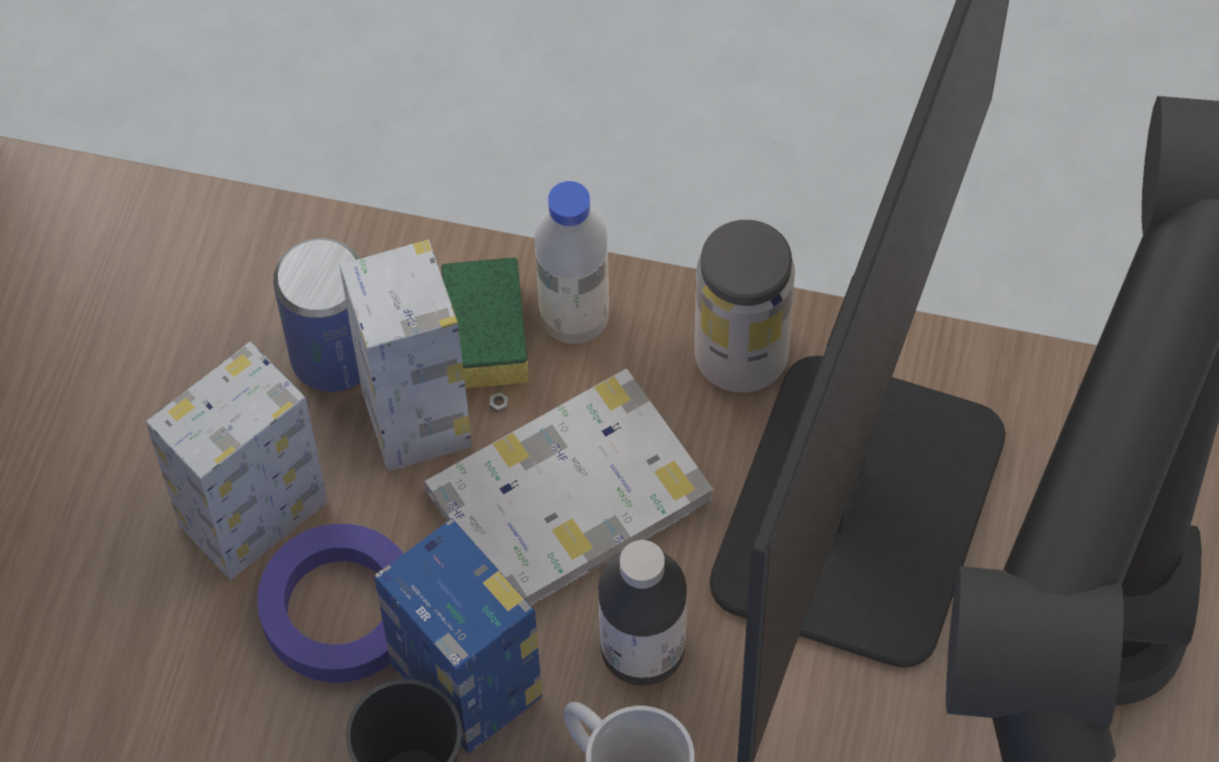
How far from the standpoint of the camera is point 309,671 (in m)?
2.159

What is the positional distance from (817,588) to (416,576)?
316 millimetres

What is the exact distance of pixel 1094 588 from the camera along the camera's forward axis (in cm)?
167.7

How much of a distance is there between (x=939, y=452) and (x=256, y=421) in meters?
0.509

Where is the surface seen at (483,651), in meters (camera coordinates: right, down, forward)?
(-0.084, 0.180, 2.016)

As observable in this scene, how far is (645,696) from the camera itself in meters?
2.159

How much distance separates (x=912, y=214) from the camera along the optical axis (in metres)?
1.896

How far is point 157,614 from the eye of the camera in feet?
7.199

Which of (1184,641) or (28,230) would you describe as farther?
(28,230)

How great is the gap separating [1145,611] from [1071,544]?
1.295 ft

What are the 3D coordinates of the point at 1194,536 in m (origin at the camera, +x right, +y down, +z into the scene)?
(0.397, 0.106, 2.066)

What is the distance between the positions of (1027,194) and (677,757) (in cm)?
127.4

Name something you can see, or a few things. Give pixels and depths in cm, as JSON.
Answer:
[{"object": "jar", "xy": [744, 306], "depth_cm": 216.1}, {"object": "sponge", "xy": [489, 320], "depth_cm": 226.2}]

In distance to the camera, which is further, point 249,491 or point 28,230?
point 28,230

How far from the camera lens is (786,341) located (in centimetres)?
223.7

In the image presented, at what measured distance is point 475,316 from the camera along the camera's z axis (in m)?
2.264

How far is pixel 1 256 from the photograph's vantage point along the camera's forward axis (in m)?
2.338

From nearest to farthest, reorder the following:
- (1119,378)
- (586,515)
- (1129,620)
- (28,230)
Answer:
(1119,378)
(1129,620)
(586,515)
(28,230)
